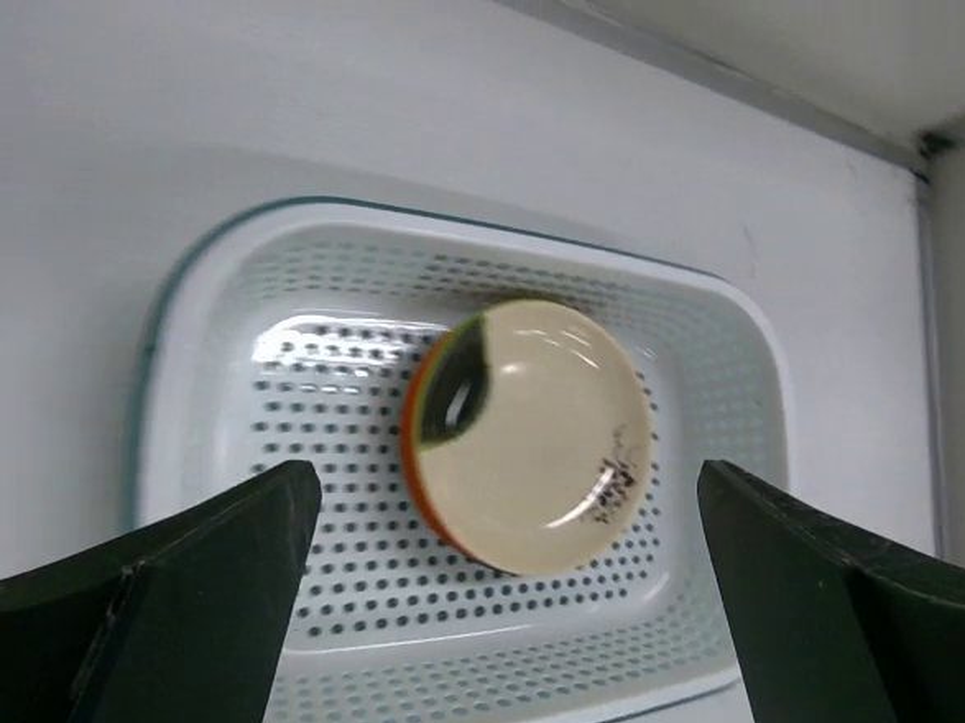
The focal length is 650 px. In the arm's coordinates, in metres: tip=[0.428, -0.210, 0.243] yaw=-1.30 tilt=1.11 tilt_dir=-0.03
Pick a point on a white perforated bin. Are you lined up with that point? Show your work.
White perforated bin: pixel (424, 656)
Spot straight below the gripper: (307, 484)
Gap right in the image ≈ 0.066 m
Gap up in the image ≈ -0.095 m
Image right, in the arm's axes = (cos(yaw), sin(yaw)) = (cos(-1.30), sin(-1.30)) = (0.267, -0.964)
Image up, in the arm's axes = (-sin(yaw), cos(yaw)) = (0.964, 0.267)
Move = gap right * image right + gap up * image up = 0.066 * (0.267, -0.964) + (-0.095) * (0.964, 0.267) = (-0.074, -0.089) m
Target = tip + move = (0.428, -0.210) + (-0.074, -0.089) = (0.354, -0.299) m
Length of the move = sqrt((-0.074)^2 + (-0.089)^2) = 0.116 m
Lined up (within 0.02 m)? 0.116 >= 0.02, so no
